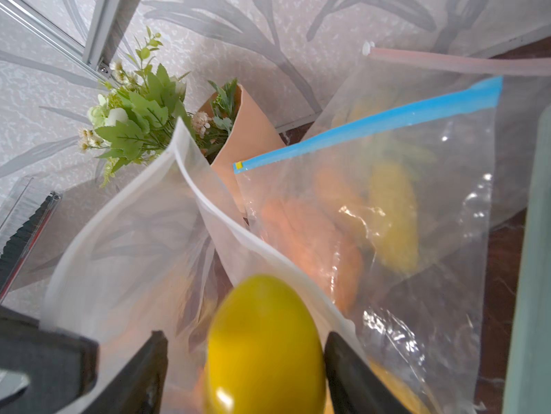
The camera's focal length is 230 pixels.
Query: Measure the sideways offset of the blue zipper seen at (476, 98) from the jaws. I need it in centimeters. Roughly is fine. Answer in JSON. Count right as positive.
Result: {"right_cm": 12}
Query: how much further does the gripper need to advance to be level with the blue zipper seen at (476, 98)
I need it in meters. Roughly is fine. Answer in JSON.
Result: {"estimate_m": 0.07}
